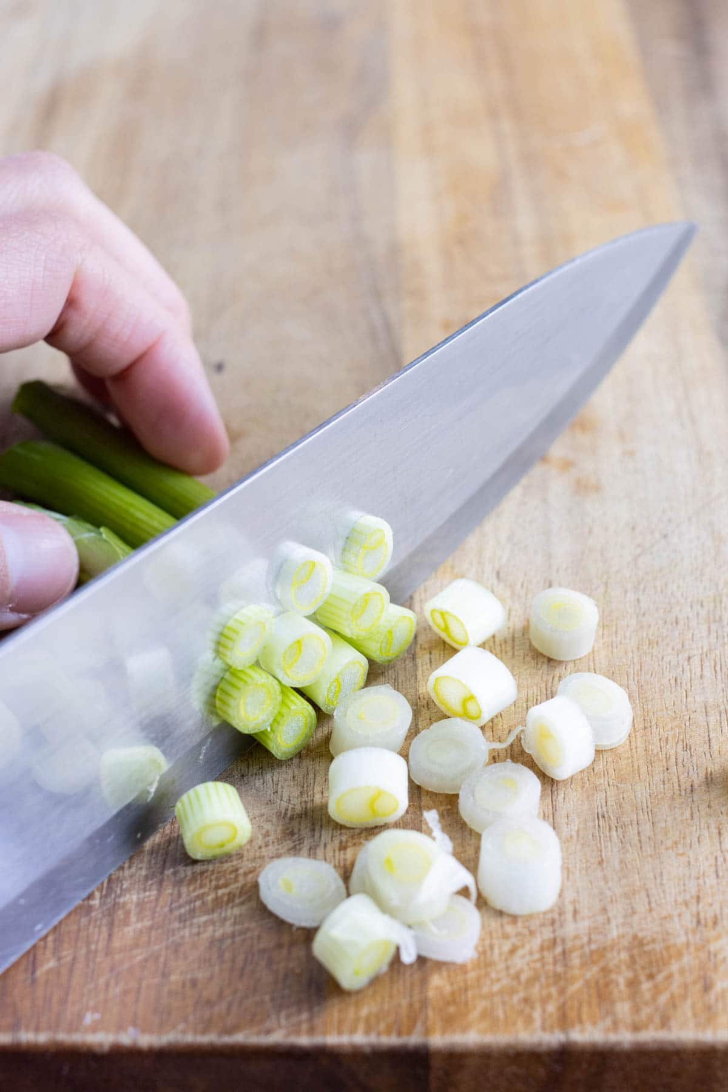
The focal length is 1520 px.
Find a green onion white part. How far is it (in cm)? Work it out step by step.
Location: (408, 875)
Endpoints: (355, 862), (475, 891)
Size in pixels = √((475 - 355)² + (891 - 862)²) = 123 px
Actual size ≈ 1.9 cm
Depth = focal length × actual size / size in pixels = 1520 × 1.9 / 123 = 23.5 cm
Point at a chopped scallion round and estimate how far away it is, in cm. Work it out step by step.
Location: (360, 943)
Endpoints: (313, 949), (412, 936)
Size in pixels = √((412 - 313)² + (949 - 936)²) = 100 px
Actual size ≈ 1.5 cm
Depth = focal length × actual size / size in pixels = 1520 × 1.5 / 100 = 22.8 cm
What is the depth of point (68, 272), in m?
0.290
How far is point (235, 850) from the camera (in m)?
0.248
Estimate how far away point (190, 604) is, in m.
0.248
